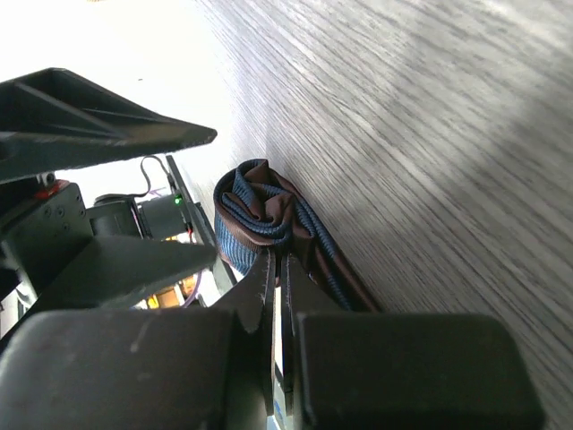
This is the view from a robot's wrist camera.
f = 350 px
Depth estimate for pixel [140, 135], please. (in metres) Roughly is fine. Tell me briefly. Answer: The distance between the lens and pixel [140, 135] is 0.15 m.
Please report the distance between the lens and pixel [377, 290]. (in metres) Roughly is fine. Answer in a sentence. Answer: In this image, the depth of pixel [377, 290] is roughly 0.12 m.
Estimate how far from the lens pixel [305, 120] is. (in metres) Roughly is fine. Tell me briefly. Answer: By my estimate, pixel [305, 120] is 0.13 m from the camera.
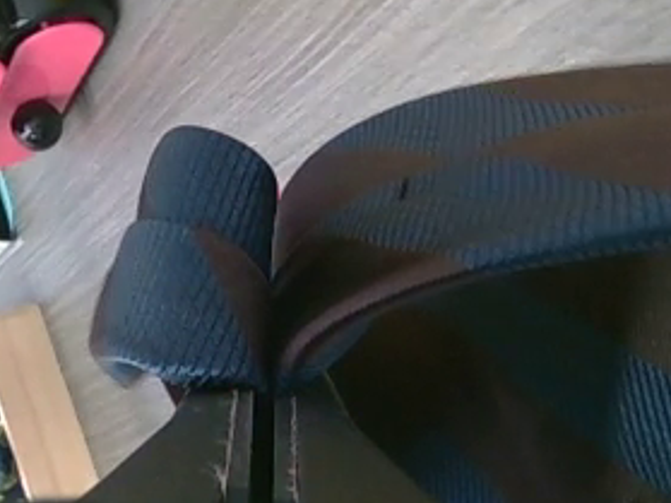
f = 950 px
Depth estimate for pixel [297, 244], please. (in metres) Roughly is fine. Tell me briefly. Answer: The distance between the lens and pixel [297, 244] is 0.14 m.
Please report the distance between the lens and pixel [8, 290]. (in metres) Roughly is fine. Answer in a sentence. Answer: In this image, the depth of pixel [8, 290] is roughly 0.77 m.
Estimate how far from the lens pixel [280, 56] is. (in metres) Roughly is fine. Tell me briefly. Answer: By my estimate, pixel [280, 56] is 0.40 m from the camera.
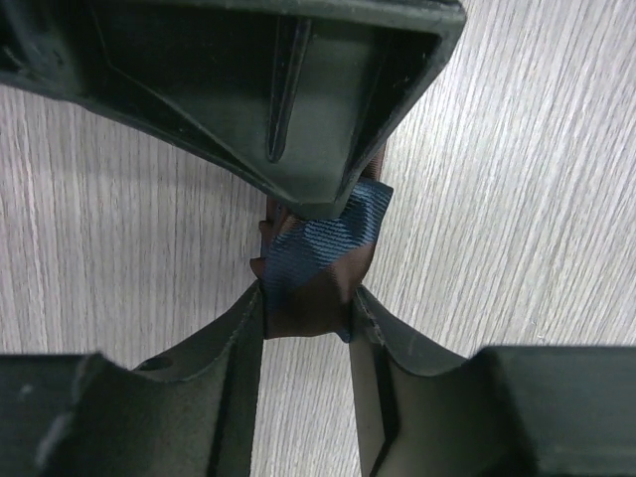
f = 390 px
Depth estimate for pixel [184, 332], please. (in metres) Roughly is fine. Tell me briefly. Answer: The distance between the lens and pixel [184, 332] is 0.17 m.
Please report the distance between the lens and pixel [506, 105]. (in metres) Roughly is fine. Answer in a sentence. Answer: In this image, the depth of pixel [506, 105] is roughly 0.14 m.
Estimate how far from the lens pixel [489, 114] is. (in metres) Roughly is fine. Tell me briefly. Answer: By my estimate, pixel [489, 114] is 0.14 m from the camera.
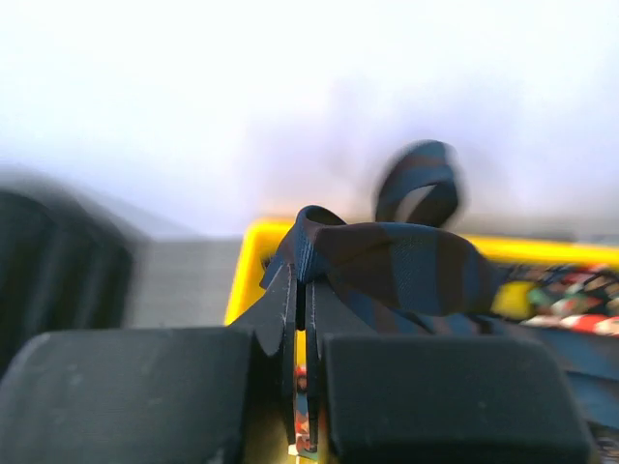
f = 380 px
Depth estimate for pixel [216, 274], please. (in metres) Roughly is fine. Tell me briefly. Answer: The distance between the lens and pixel [216, 274] is 0.42 m.
Please report the distance between the lens and pixel [220, 383]. (in metres) Roughly is fine. Answer in a sentence. Answer: In this image, the depth of pixel [220, 383] is roughly 0.03 m.
Estimate how far from the lens pixel [471, 95] is. (in metres) Roughly is fine. Tell me briefly. Answer: By my estimate, pixel [471, 95] is 0.19 m from the camera.
